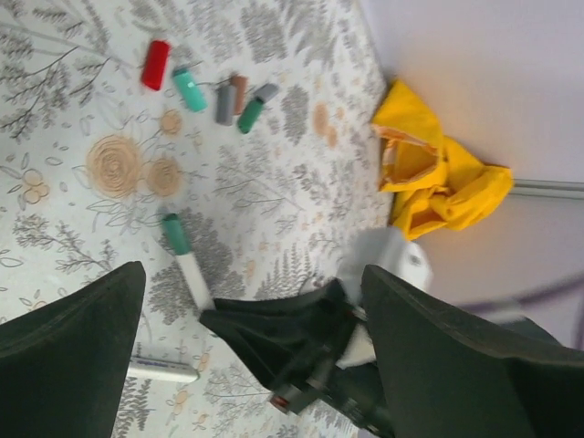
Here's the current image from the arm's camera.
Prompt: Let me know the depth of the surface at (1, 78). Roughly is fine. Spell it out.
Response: Seven inches.

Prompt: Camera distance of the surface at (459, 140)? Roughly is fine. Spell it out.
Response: Thirty-two inches.

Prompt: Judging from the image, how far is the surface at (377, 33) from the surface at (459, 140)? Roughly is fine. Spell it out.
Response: Thirteen inches.

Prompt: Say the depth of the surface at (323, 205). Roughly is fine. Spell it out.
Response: Twenty inches.

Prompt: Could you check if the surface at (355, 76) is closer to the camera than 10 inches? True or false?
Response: False.

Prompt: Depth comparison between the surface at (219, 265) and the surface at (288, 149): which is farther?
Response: The surface at (288, 149).

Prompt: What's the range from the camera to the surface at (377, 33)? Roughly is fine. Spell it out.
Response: Twenty-four inches.

